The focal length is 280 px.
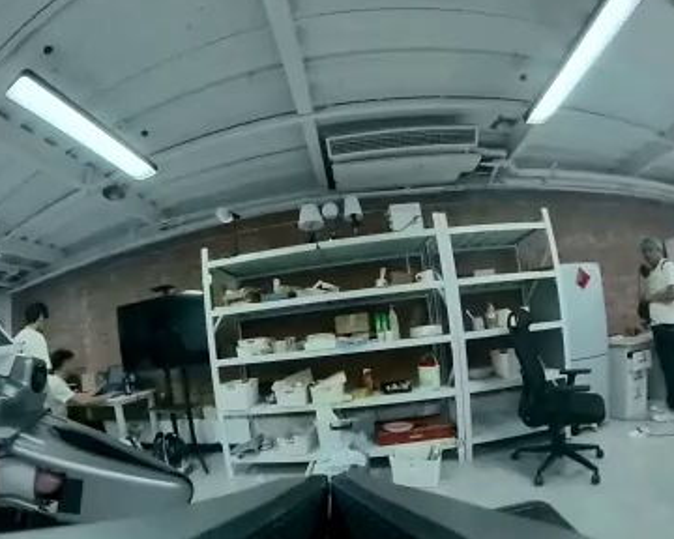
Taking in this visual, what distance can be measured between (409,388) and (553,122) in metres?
2.827

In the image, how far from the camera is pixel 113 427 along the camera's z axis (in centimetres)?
238.1

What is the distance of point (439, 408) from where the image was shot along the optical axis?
2.398 m

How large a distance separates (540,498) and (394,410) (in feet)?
4.881

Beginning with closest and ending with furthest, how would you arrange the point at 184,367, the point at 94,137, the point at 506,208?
the point at 94,137, the point at 184,367, the point at 506,208

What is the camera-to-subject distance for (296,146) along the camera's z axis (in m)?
2.626

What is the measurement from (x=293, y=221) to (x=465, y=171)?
1.801m

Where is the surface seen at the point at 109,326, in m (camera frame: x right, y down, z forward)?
(-2.956, 0.594, 3.010)

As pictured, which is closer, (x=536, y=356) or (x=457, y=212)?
(x=536, y=356)

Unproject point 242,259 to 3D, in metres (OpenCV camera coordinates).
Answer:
(-0.784, -0.104, 2.320)

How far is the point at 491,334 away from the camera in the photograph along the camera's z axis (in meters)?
2.007

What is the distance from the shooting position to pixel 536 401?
1.521 meters

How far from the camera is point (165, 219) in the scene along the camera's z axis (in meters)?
3.141

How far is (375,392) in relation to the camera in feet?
7.056

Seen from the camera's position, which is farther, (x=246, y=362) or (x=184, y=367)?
(x=184, y=367)

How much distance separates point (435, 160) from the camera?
8.134 feet

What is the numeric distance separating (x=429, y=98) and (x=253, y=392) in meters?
2.818

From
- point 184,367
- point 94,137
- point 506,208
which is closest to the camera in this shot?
point 94,137

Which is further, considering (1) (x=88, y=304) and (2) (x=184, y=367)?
(1) (x=88, y=304)

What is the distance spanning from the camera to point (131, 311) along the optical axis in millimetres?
2544

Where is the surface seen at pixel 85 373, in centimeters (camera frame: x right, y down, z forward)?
(-347.6, 122.7, 288.5)

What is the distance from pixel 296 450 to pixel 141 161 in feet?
8.258

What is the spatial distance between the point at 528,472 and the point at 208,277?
290.7 cm
